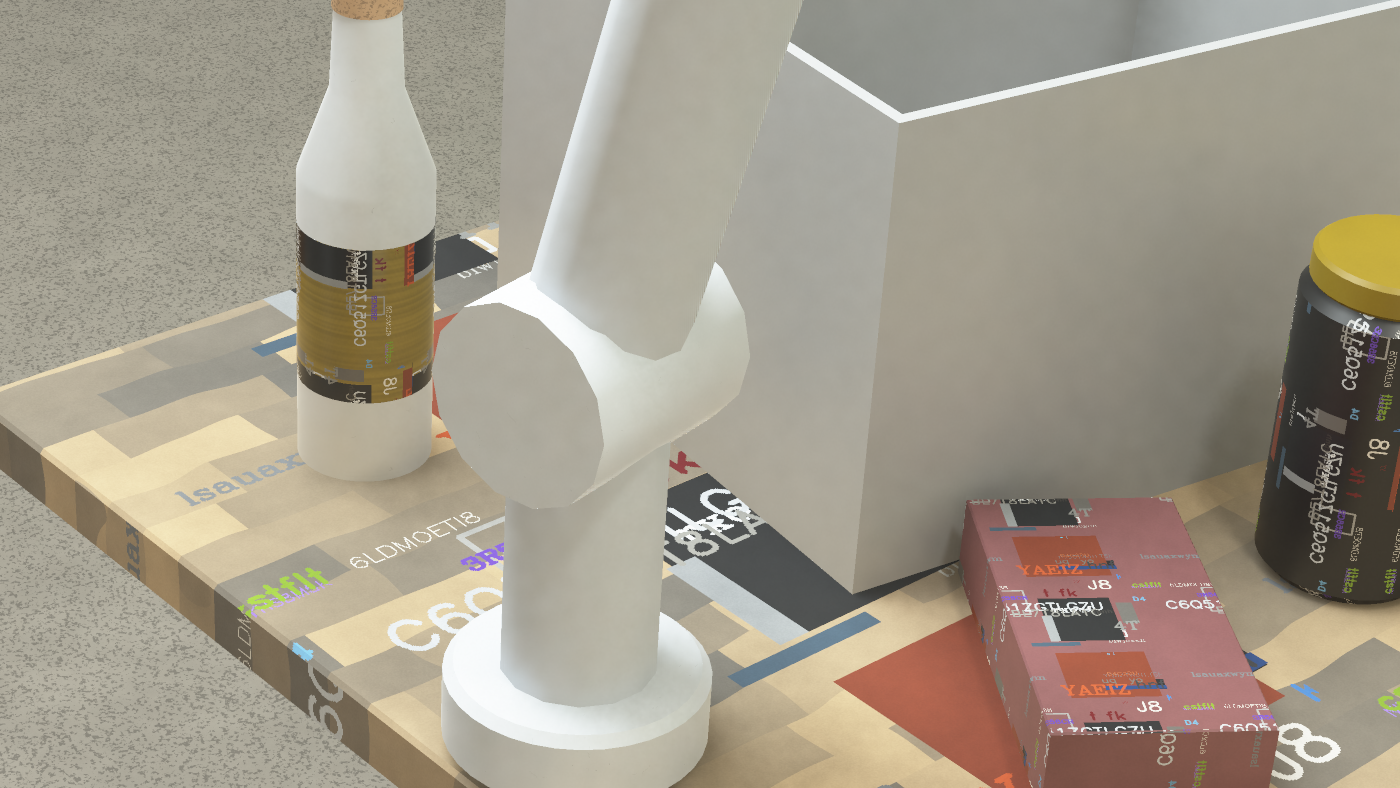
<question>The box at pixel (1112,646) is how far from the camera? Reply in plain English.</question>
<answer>That's 124cm.</answer>
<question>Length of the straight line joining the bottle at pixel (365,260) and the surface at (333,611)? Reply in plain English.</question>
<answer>Looks like 15cm.</answer>
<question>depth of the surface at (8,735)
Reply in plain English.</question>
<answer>The camera is 240cm from the surface at (8,735).</answer>
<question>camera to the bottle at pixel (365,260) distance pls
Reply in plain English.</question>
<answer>Somewhere near 133cm.</answer>
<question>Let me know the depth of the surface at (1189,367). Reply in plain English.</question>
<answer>I'd say 139cm.</answer>
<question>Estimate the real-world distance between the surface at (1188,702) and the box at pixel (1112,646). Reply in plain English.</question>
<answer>~4cm</answer>
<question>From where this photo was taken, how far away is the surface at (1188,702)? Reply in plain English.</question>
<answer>It's roughly 121cm from the lens.</answer>
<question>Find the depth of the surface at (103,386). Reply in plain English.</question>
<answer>The surface at (103,386) sits about 144cm away.</answer>
